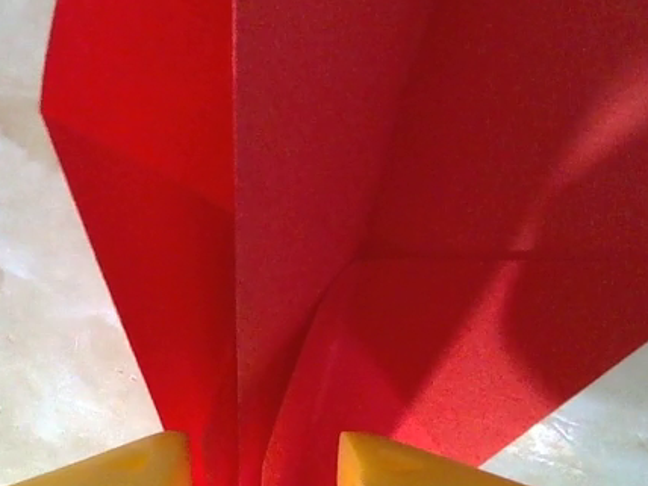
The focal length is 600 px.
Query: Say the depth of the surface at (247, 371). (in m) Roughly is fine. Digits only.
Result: 0.09
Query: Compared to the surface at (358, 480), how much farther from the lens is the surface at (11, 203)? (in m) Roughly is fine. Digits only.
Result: 0.05
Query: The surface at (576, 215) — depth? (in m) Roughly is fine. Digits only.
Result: 0.10
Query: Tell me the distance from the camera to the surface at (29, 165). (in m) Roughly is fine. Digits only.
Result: 0.12
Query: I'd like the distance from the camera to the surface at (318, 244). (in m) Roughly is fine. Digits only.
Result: 0.09
